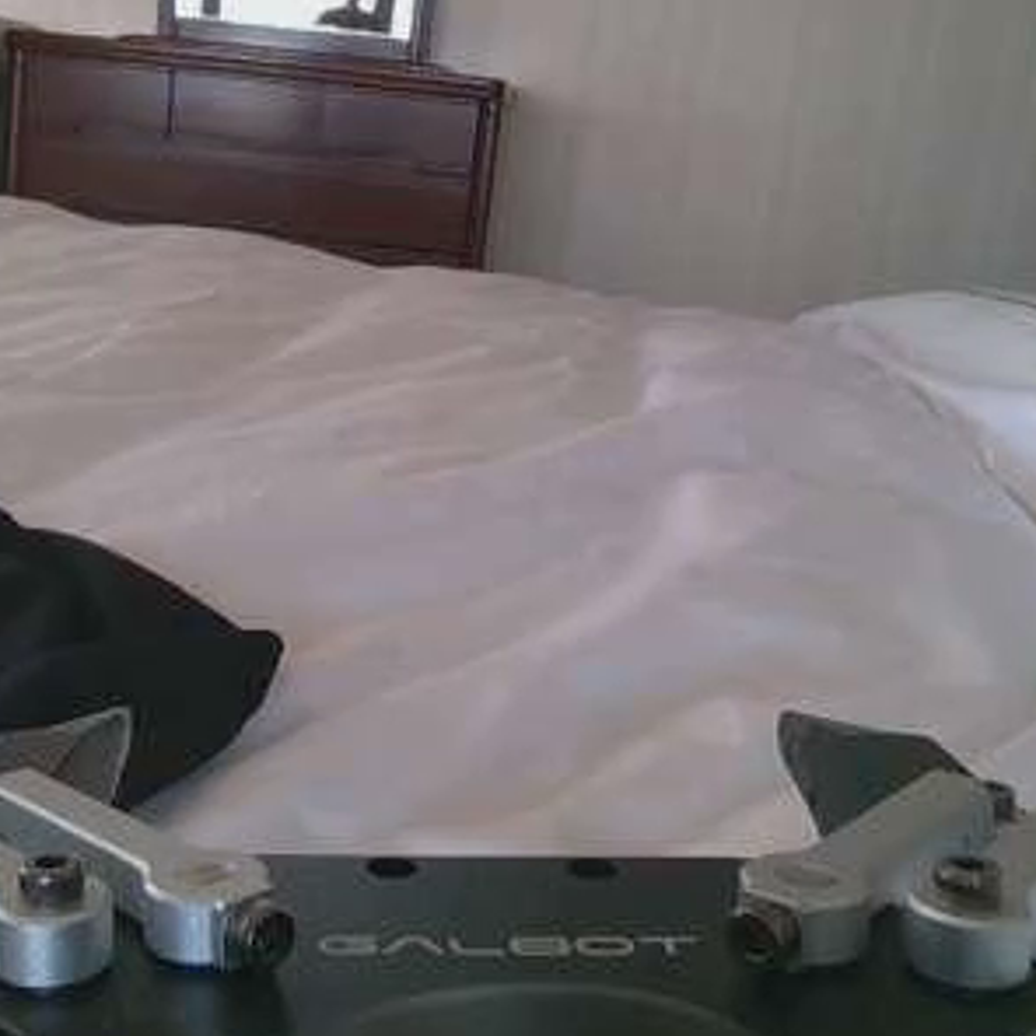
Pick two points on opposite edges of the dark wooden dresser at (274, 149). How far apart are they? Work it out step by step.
True span ~ 113.4 cm
Opposite edges: (10, 123), (491, 172)
Span in the image = sqrt((491 - 10)**2 + (172 - 123)**2) = 483 px
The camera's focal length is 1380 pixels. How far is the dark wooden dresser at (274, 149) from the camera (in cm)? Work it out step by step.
Distance = focal length * true span / span in the image = 1380 * 113.4 / 483 = 324.0 cm
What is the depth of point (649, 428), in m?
0.858
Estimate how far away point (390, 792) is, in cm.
42.1
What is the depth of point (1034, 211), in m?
3.447
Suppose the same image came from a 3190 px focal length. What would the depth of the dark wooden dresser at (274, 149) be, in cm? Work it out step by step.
Distance = focal length * true span / span in the image = 3190 * 113.4 / 483 = 749.0 cm
